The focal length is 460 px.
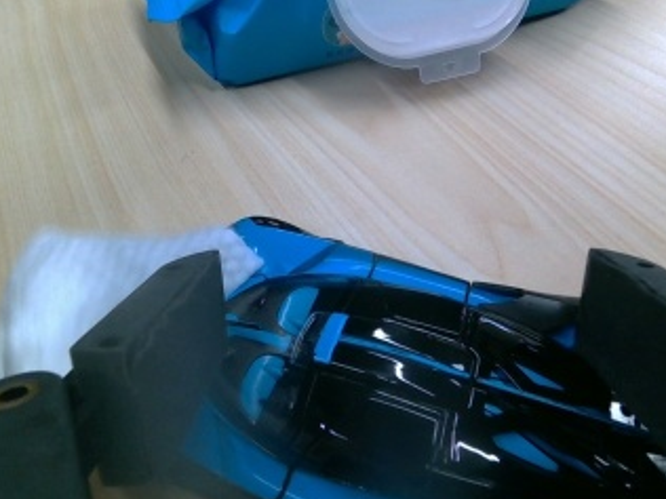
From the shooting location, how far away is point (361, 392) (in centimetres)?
8.7

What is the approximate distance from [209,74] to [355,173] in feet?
0.29

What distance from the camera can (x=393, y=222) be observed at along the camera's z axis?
155 mm

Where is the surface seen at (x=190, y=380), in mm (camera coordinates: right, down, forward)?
(-24, 22, 79)

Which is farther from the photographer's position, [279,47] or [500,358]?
[279,47]

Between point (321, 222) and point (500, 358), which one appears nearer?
point (500, 358)

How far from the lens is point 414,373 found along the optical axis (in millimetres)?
86

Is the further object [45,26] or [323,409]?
[45,26]

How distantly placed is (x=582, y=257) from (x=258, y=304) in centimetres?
10.1

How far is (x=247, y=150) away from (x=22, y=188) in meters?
0.09

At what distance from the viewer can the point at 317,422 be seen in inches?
3.49

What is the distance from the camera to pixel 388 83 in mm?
204

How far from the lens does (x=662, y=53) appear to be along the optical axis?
0.20m

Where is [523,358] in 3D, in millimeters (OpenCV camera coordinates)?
(39, 22, 91)

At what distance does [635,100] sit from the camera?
0.18m

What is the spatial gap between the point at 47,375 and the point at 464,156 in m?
0.15

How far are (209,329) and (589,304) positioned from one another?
0.229 feet

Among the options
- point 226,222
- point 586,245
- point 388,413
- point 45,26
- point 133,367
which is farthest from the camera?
point 45,26

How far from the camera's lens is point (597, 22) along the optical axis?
222 mm

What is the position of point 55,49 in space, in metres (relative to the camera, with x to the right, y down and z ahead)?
(-0.143, -0.104, 0.246)

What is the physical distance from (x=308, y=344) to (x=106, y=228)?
10.5 centimetres

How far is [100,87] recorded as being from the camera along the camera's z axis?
0.22 m

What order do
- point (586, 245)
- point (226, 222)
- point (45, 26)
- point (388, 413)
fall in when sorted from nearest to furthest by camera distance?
point (388, 413), point (586, 245), point (226, 222), point (45, 26)
